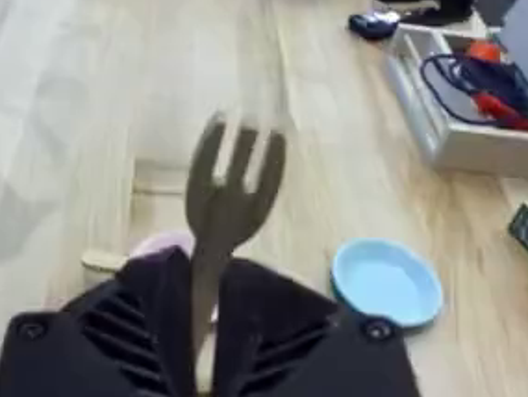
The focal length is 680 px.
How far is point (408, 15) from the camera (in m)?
0.790
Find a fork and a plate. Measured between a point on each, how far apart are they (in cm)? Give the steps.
Fork: at (228, 210), depth ≈ 20.0 cm
Plate: at (384, 281), depth ≈ 47.9 cm
Offset in the image plane ≈ 12.9 cm
Depth offset = 47.9 - 20.0 = 27.9 cm
Distance = sqrt(offset in the image plane^2 + depth offset^2) = sqrt(12.9^2 + 27.9^2) = 30.7 cm
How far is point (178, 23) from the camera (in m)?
0.708
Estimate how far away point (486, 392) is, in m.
0.427
